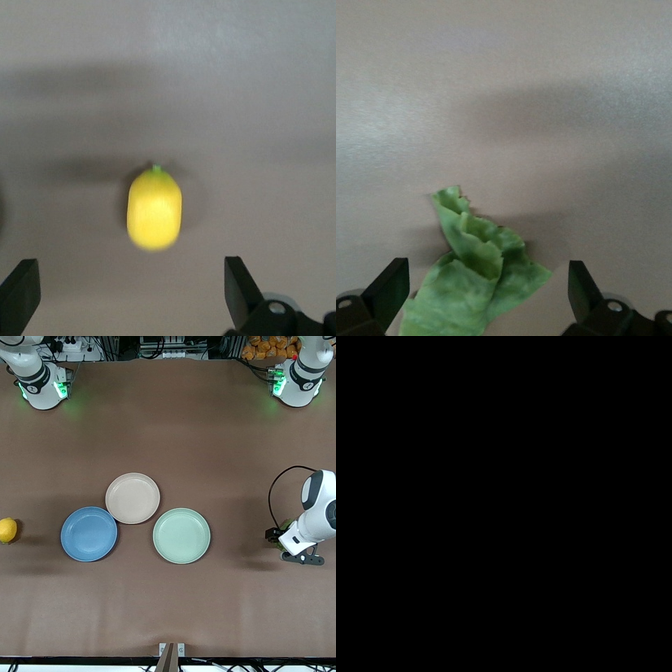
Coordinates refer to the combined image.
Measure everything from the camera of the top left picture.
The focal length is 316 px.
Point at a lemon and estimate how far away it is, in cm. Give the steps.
Position in the image: (154, 208)
Edge pixels: (152, 251), (156, 164)
Size in the image = √((156 − 152)² + (251 − 164)²) = 87 px
Actual size ≈ 9.3 cm
Distance = focal length × actual size ÷ size in the image = 316 × 9.3 ÷ 87 = 33.8 cm
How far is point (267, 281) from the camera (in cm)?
40.6
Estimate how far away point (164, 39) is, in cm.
32.7
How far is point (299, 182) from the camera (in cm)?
37.0
